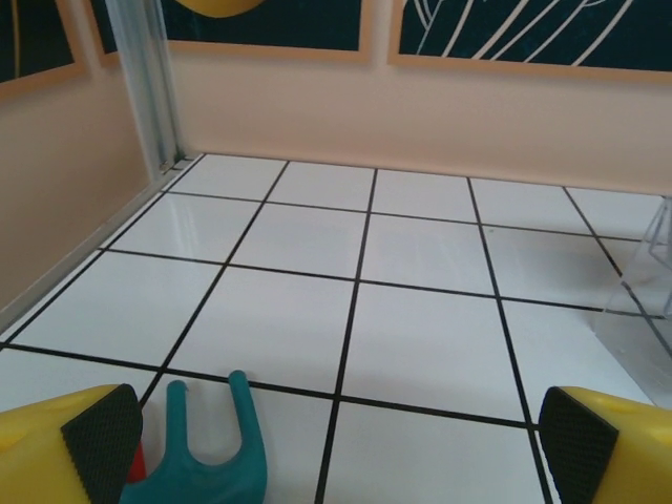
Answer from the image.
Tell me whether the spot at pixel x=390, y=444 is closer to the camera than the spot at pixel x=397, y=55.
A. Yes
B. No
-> A.
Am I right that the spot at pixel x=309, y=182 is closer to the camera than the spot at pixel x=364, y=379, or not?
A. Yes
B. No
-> B.
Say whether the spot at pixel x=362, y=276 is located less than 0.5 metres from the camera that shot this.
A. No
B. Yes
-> B.
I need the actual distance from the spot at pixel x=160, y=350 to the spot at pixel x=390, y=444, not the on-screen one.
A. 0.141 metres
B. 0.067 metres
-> A.
